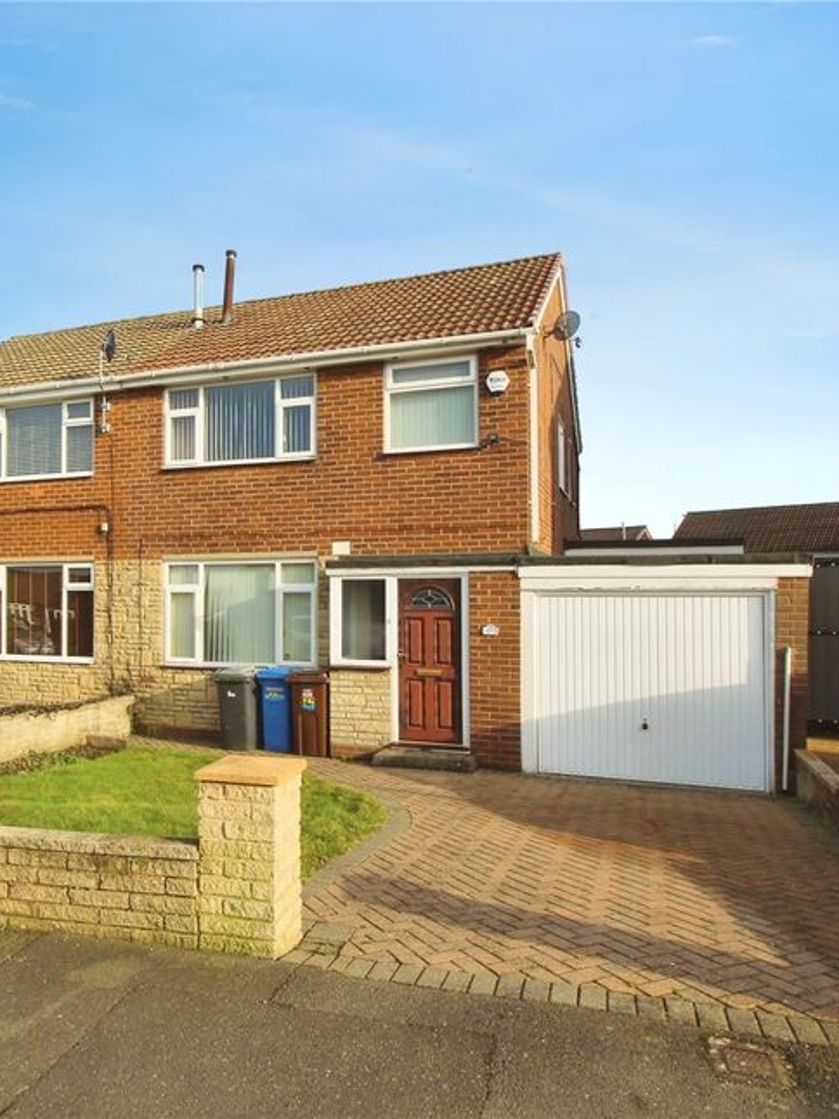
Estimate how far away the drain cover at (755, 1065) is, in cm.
354.3
